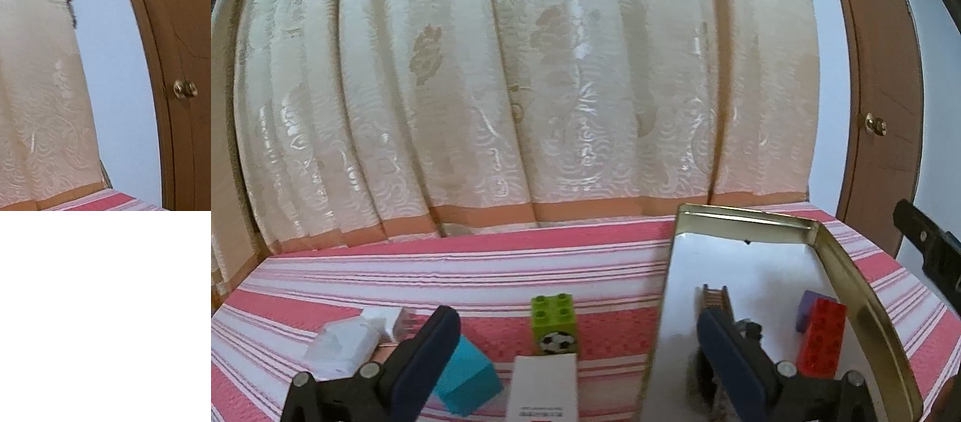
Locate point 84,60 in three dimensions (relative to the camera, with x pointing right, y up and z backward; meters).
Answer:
(-0.048, 0.109, -0.588)

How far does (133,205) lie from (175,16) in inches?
26.93

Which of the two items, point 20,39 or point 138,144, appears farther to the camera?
point 138,144

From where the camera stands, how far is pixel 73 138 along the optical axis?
467mm

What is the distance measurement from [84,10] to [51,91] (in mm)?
285

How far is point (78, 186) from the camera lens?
0.481 meters

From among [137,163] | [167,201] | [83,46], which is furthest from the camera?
[167,201]

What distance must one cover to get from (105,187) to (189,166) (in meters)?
0.399

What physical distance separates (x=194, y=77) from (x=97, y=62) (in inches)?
16.21

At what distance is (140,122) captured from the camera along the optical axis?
0.671 m

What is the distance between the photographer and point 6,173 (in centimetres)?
38.2

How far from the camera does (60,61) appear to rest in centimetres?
44.9

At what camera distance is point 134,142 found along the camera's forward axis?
0.654m

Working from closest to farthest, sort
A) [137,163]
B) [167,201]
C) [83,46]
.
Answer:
[83,46] → [137,163] → [167,201]

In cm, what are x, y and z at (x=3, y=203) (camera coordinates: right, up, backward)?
(-18.0, -17.3, -37.9)

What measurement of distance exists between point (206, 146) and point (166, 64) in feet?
1.117

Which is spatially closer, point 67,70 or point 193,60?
point 67,70

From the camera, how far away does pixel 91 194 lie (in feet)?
1.620

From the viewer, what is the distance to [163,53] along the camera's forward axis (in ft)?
2.475

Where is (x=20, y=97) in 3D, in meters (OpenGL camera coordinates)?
(-0.147, 0.017, -0.405)

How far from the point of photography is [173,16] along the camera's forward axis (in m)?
0.814

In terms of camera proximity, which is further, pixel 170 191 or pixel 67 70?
pixel 170 191

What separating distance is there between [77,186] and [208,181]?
2.019ft
